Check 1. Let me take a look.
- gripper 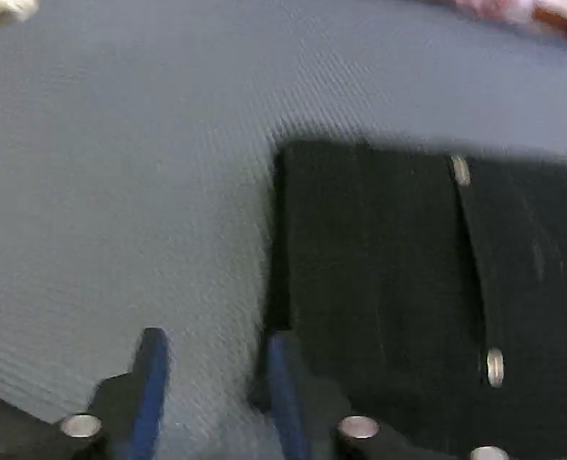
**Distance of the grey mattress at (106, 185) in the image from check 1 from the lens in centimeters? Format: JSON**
{"result_cm": 26.8}

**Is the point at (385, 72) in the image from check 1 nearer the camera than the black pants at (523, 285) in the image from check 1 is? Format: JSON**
{"result": false}

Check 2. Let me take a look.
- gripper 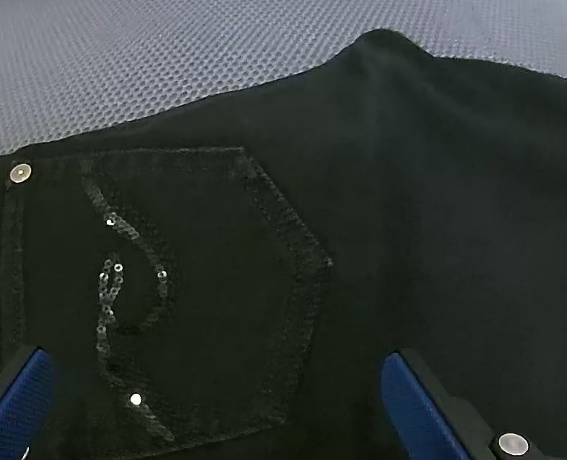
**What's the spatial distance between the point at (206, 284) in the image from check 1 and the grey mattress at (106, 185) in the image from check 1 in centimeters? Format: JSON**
{"result_cm": 9.9}

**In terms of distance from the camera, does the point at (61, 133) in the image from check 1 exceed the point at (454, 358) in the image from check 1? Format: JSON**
{"result": true}

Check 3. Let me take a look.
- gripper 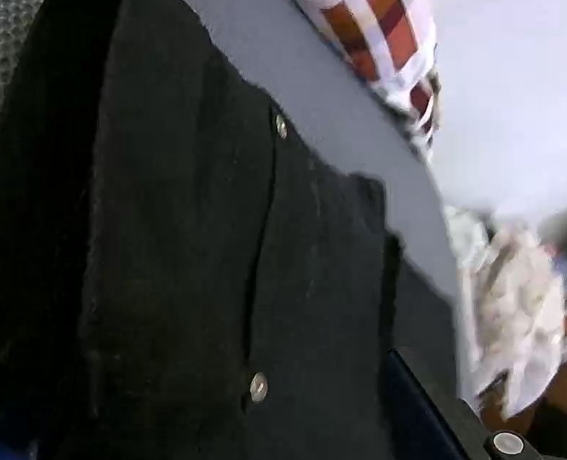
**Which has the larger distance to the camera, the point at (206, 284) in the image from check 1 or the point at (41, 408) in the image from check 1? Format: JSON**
{"result": "point at (206, 284) in the image from check 1"}

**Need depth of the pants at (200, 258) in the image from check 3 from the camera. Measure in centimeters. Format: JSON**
{"result_cm": 12.5}

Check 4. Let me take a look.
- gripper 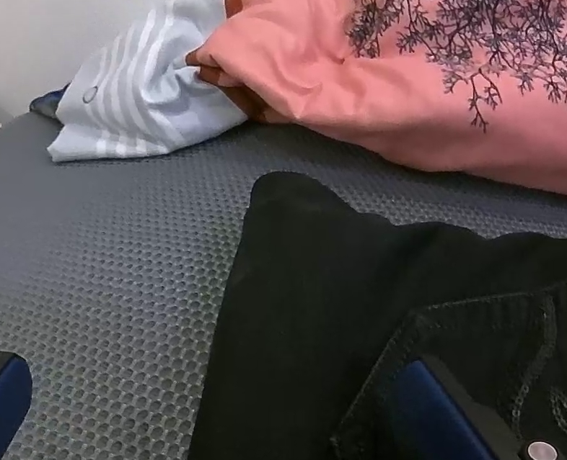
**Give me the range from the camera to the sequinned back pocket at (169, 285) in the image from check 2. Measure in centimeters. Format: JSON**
{"result_cm": 15.6}

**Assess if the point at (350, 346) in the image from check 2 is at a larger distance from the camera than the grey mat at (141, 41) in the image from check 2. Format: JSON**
{"result": false}

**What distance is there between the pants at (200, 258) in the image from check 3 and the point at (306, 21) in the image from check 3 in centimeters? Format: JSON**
{"result_cm": 43.5}

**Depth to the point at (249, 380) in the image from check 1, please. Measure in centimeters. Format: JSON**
{"result_cm": 20.6}

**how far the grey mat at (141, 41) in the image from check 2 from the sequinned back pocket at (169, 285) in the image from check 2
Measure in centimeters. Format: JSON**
{"result_cm": 19.8}

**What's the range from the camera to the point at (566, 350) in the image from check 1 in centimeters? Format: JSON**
{"result_cm": 20.7}

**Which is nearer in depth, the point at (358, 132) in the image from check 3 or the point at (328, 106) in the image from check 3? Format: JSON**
{"result": "point at (328, 106) in the image from check 3"}

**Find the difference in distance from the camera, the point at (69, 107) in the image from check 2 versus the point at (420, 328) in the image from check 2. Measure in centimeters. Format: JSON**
{"result_cm": 8.7}

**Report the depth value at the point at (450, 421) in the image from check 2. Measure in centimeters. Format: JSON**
{"result_cm": 8.3}

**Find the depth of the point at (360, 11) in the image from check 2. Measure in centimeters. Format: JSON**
{"result_cm": 28.3}

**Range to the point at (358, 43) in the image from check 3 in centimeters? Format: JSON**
{"result_cm": 51.1}

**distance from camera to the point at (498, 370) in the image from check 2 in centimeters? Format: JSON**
{"result_cm": 15.0}

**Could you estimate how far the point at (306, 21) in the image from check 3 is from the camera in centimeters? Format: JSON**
{"result_cm": 47.6}

